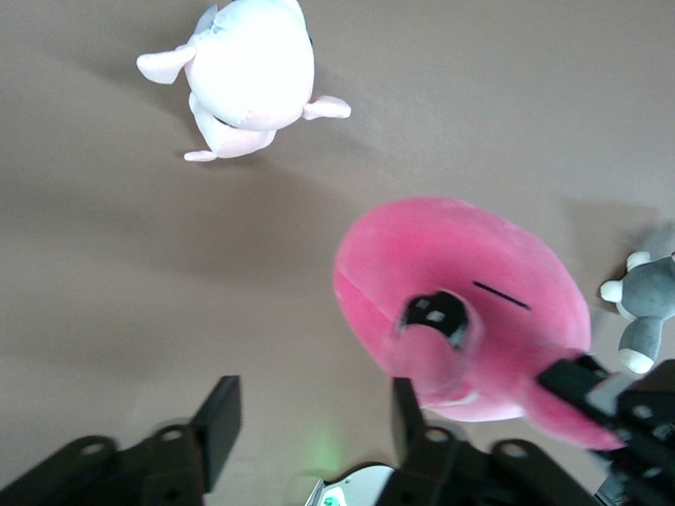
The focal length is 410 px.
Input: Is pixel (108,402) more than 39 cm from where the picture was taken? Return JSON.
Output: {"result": true}
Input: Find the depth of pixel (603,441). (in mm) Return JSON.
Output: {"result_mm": 248}
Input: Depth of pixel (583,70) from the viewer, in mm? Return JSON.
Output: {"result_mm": 566}
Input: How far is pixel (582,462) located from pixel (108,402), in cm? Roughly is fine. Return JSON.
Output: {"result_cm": 94}
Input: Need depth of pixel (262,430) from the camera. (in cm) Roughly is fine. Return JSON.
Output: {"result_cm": 62}
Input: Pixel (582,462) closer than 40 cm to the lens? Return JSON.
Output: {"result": false}
